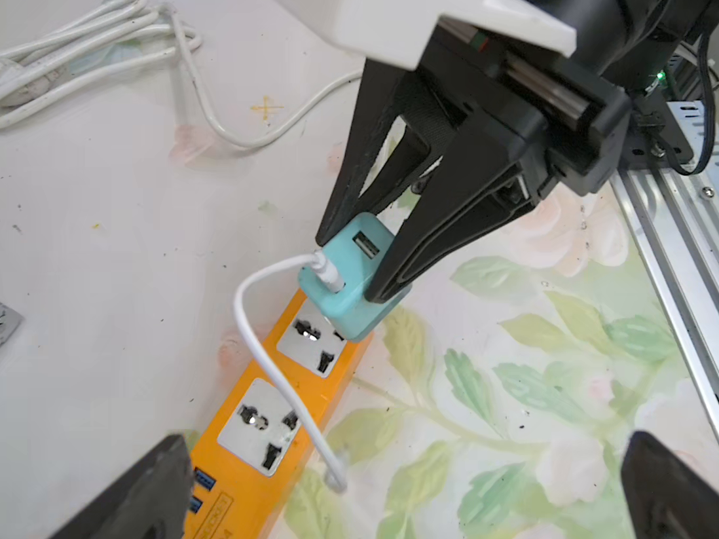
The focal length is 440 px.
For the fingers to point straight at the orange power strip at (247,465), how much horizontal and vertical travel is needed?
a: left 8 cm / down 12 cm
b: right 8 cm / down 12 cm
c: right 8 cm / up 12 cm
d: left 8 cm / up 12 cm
a
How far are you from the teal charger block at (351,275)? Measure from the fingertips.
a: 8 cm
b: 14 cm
a
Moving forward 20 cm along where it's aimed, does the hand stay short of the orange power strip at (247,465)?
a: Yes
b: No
b
